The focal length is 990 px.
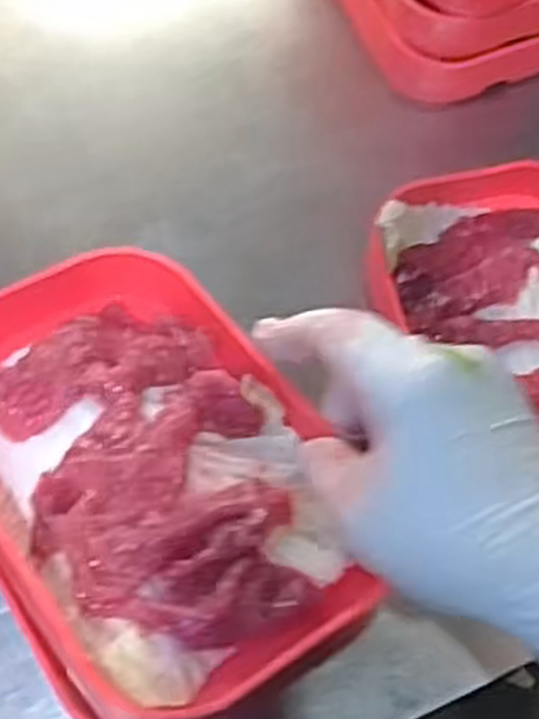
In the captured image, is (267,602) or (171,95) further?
(171,95)

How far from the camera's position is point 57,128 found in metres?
0.570

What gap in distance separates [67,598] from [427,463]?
0.133 m

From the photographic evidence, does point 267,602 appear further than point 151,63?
No

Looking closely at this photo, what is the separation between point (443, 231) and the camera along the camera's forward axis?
0.537 metres

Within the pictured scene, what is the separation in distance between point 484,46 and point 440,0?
0.041 meters

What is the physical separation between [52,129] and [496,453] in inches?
14.40

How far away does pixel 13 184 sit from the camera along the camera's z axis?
552 millimetres

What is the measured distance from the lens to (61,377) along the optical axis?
0.381 metres

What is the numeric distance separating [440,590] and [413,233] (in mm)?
258

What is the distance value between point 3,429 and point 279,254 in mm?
207

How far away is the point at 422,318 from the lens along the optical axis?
1.665 feet

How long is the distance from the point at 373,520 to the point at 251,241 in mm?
253

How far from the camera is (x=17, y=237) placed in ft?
1.765

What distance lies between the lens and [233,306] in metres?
0.518

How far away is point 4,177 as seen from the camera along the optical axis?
1.816 feet

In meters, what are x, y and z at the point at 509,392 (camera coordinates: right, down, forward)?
(0.076, 0.011, 0.317)

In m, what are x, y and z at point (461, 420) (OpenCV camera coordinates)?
(0.059, 0.019, 0.307)

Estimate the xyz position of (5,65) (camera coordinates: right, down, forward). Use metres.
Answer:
(-0.155, -0.172, 0.582)

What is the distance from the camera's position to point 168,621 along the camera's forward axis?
1.105 ft
